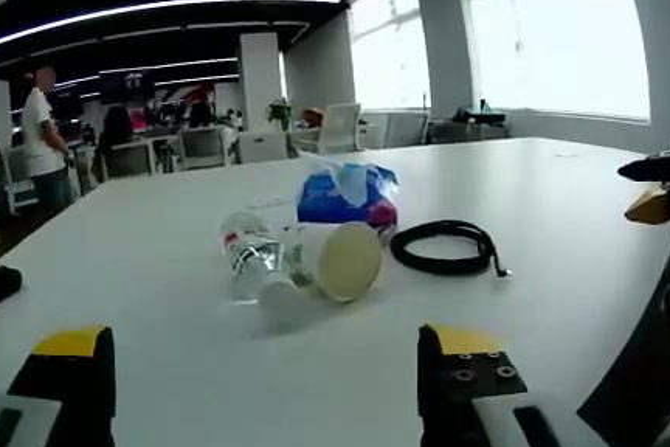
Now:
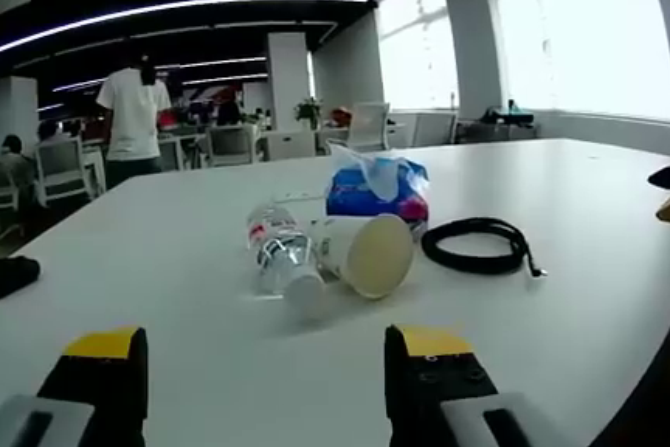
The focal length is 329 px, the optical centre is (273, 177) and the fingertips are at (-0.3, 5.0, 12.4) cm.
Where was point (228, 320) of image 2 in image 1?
[205, 326]
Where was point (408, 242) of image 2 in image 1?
[377, 248]
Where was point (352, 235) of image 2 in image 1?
[323, 241]
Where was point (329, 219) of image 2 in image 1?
[300, 226]
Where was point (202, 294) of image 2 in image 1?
[179, 300]
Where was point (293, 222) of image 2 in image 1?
[266, 230]
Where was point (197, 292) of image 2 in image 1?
[174, 299]
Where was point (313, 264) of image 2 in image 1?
[286, 270]
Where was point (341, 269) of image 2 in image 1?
[313, 274]
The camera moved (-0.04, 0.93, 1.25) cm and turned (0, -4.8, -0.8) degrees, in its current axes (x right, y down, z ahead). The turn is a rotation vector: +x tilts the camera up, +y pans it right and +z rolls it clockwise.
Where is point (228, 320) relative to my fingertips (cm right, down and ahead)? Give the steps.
Same point in image 1: (205, 326)
Lens distortion: too large to triangulate
Depth by eye ≈ 25.6 cm
Right of the camera ≈ -3.8 cm
Down from the camera ≈ 12.0 cm
From the fingertips = (right, down, depth) − fingertips = (-3.8, 12.0, 25.6) − (-0.3, 5.0, 12.4) = (-3.5, 7.0, 13.2) cm
Would closing now pinch that exact spot? no
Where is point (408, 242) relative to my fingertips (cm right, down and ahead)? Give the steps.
Same point in image 1: (377, 248)
Lens distortion: too large to triangulate
Depth by eye ≈ 26.8 cm
Right of the camera ≈ 11.9 cm
Down from the camera ≈ 5.7 cm
From the fingertips = (right, down, depth) − fingertips = (11.9, 5.7, 26.8) − (-0.3, 5.0, 12.4) = (12.2, 0.7, 14.4) cm
Would closing now pinch that exact spot? no
